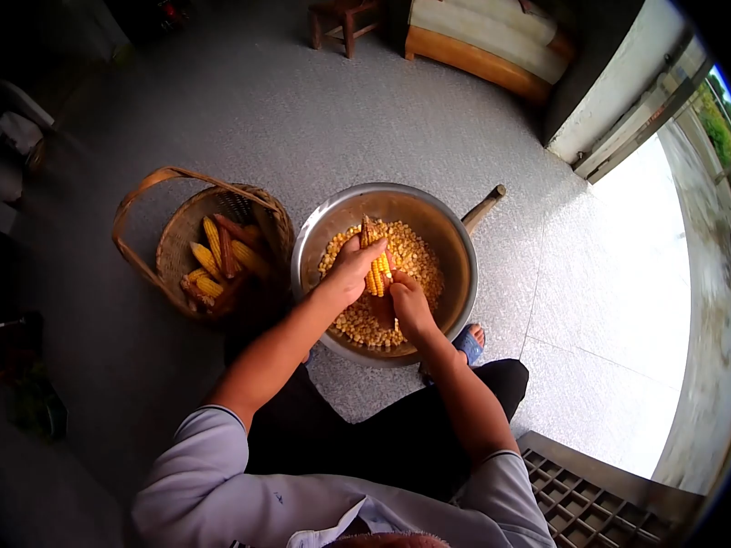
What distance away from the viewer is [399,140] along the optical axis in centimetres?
107.8

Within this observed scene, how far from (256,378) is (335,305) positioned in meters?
0.158

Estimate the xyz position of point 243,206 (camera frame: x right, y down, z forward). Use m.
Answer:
(-0.393, -0.222, 0.832)

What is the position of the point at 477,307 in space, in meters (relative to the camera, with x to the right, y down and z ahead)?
(0.398, 0.115, 0.935)

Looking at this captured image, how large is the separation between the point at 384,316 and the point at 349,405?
20.28 inches

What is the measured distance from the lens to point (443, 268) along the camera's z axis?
1.932ft

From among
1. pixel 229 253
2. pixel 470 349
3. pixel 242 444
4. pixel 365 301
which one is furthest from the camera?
pixel 470 349

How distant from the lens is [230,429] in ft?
0.874

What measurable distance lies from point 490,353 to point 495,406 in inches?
23.56

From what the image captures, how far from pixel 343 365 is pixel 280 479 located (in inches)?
23.77

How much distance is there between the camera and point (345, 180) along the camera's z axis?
3.351 ft

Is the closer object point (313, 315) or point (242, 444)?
point (242, 444)

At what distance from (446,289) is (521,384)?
253 millimetres

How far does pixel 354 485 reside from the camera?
33.6 centimetres

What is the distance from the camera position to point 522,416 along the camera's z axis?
0.847m

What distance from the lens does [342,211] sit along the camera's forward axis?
0.622 m

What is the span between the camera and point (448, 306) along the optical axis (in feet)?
1.800

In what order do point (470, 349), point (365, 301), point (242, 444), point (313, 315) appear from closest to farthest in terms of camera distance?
point (242, 444) < point (313, 315) < point (365, 301) < point (470, 349)

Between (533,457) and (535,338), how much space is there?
44.9cm

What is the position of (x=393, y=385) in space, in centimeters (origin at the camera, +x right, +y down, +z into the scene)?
(9.4, 36.3, 86.4)

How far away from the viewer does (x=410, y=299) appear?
0.436 meters

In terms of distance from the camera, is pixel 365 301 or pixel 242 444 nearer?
pixel 242 444

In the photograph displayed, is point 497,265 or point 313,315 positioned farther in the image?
point 497,265
